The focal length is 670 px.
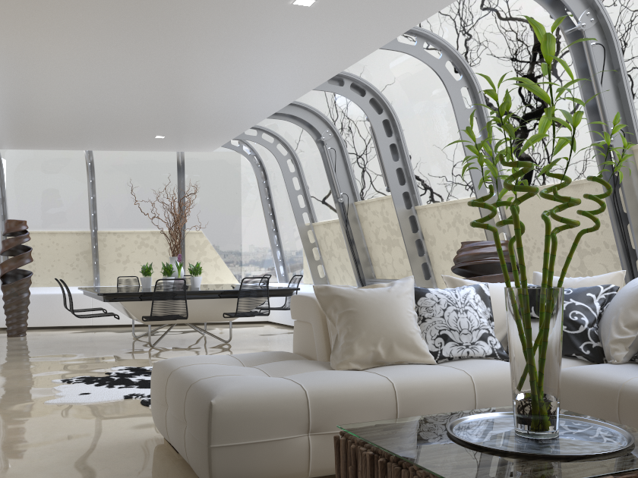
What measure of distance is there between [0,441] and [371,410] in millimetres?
2338

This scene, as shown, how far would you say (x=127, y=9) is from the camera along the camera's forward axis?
4.88 metres

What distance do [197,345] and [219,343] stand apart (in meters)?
0.34

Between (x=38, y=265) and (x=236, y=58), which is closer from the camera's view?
(x=236, y=58)

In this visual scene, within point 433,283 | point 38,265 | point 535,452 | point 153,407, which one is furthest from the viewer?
point 38,265

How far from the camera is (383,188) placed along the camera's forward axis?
876cm

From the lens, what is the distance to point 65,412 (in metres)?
4.78

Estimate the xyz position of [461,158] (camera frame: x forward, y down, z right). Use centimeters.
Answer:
(718, -85, 150)

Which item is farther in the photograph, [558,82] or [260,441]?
[558,82]

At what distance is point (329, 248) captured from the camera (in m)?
10.6

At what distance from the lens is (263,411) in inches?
116

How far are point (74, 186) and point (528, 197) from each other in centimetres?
1069

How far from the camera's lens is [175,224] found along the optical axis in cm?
969

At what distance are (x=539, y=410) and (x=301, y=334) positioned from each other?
2187 mm

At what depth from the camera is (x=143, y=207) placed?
12064mm

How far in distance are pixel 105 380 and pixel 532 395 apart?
15.4 ft

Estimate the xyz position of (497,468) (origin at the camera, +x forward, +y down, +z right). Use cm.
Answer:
(197, 67, 52)

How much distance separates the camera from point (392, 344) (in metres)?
3.62

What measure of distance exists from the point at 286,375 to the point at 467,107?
4.30 m

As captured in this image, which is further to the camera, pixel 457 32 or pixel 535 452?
pixel 457 32

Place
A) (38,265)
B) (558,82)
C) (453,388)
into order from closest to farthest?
(453,388) → (558,82) → (38,265)

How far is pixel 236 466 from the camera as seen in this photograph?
2872mm

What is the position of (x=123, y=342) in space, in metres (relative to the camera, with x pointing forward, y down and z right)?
(9.36, 1.45, -2.74)
